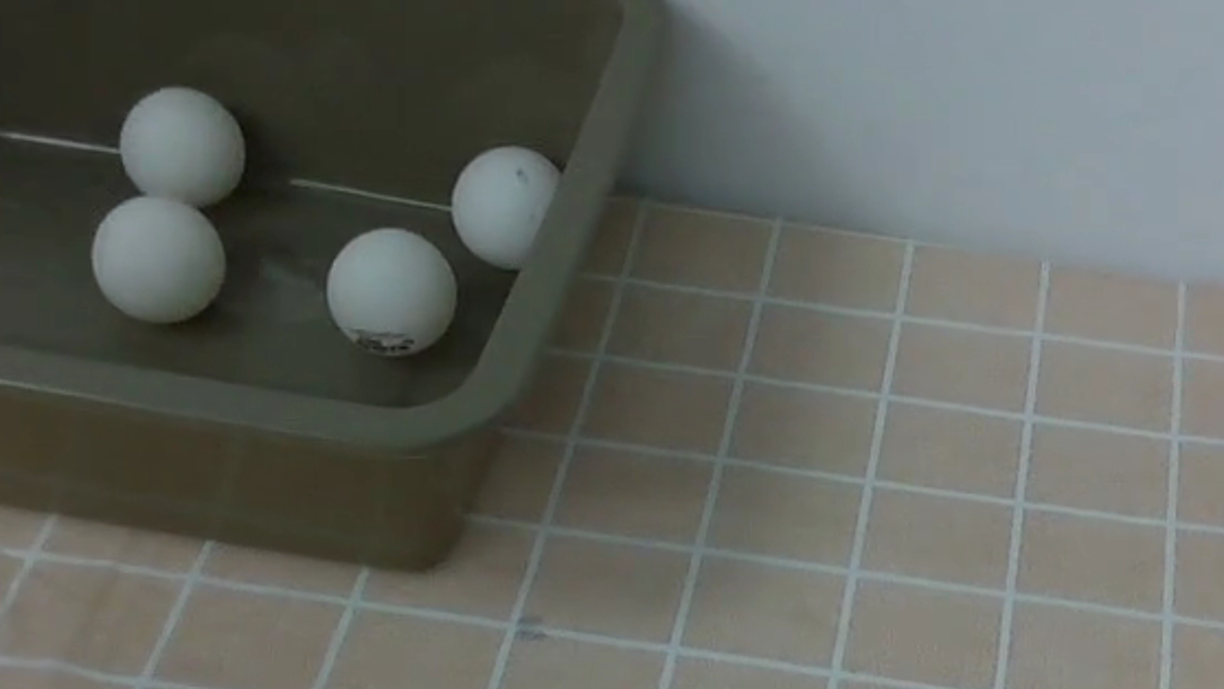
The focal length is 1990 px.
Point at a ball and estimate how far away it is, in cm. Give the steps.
Location: (156, 244)
Opposite edges: (138, 319), (177, 202)
Apparent span = √((177 − 138)² + (319 − 202)²) = 123 px
Actual span ≈ 3.9 cm
Distance = focal length × actual span ÷ apparent span = 1990 × 3.9 ÷ 123 = 63.1 cm
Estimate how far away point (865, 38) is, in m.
0.647
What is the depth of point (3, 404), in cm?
53.7
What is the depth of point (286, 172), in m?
0.702
